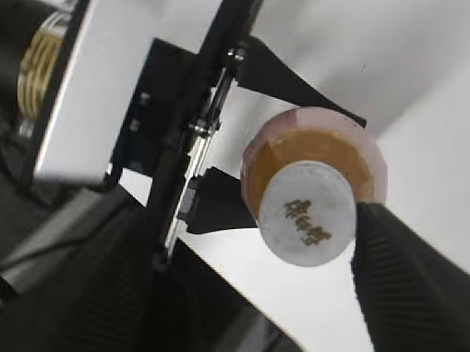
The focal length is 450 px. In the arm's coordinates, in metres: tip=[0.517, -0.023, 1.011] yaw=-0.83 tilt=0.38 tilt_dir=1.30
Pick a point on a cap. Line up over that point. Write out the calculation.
Cap: pixel (308, 213)
Where the gripper would land: (261, 226)
Error right in the picture ≈ 0.015 m
Error up in the picture ≈ 0.004 m
Picture right, in the arm's axes = (cos(yaw), sin(yaw)) = (cos(-0.83), sin(-0.83)) = (0.675, -0.738)
Picture up, in the arm's axes = (-sin(yaw), cos(yaw)) = (0.738, 0.675)
Move = error right · picture right + error up · picture up = 0.015 · (0.675, -0.738) + 0.004 · (0.738, 0.675) = (0.013, -0.008) m
Goal = tip + move = (0.517, -0.023) + (0.013, -0.008) = (0.530, -0.031) m
Distance to move = √(0.013² + (-0.008)²) = 0.015 m
Lined up before moving (within 0.02 m)? 0.015 < 0.02, so yes
